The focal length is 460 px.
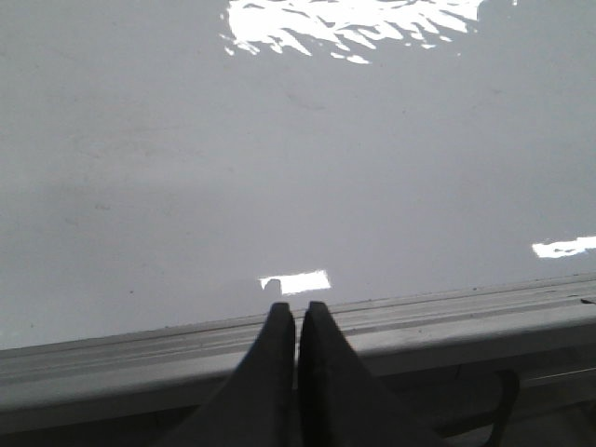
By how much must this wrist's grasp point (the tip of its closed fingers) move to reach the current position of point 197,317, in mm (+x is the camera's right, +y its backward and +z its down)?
(-38, -61, 10)

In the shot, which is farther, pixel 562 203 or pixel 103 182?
pixel 562 203

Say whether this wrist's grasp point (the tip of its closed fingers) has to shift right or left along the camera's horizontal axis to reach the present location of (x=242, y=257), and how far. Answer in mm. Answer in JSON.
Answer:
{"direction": "left", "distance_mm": 22}

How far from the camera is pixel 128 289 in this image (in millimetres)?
175

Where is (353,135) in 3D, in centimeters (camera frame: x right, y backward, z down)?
(2.3, -19.4, -2.9)

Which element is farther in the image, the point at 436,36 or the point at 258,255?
the point at 436,36

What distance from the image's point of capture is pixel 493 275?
0.196m

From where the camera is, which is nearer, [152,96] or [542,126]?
[152,96]

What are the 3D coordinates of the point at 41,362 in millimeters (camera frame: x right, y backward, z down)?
(-91, -164, 56)

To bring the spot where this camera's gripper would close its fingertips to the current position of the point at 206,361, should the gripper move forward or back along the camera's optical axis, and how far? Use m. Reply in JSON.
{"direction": "forward", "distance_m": 0.056}

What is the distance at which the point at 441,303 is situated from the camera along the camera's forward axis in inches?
7.46

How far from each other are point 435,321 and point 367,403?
12.2cm

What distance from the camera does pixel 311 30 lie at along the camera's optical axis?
19.7cm

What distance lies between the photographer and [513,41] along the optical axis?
0.684 feet

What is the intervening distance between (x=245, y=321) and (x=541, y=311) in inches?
4.82

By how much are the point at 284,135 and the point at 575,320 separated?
0.472 feet

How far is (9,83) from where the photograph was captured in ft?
0.580

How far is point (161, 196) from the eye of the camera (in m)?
0.181

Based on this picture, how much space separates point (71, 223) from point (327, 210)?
9.9 cm

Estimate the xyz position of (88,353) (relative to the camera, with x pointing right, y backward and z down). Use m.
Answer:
(-0.077, -0.169, 0.054)

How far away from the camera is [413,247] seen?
0.193m

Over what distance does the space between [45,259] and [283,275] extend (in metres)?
0.089

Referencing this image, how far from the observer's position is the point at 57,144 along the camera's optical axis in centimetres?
17.7

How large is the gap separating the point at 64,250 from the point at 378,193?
12.5 cm

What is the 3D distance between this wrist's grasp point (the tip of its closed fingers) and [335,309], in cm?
6.9
